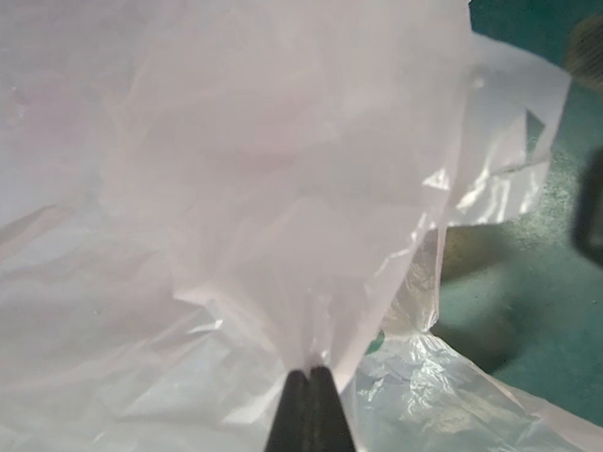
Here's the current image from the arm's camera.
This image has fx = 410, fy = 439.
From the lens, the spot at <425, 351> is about 23 cm away.
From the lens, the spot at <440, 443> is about 23 cm away.
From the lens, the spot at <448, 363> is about 23 cm away.
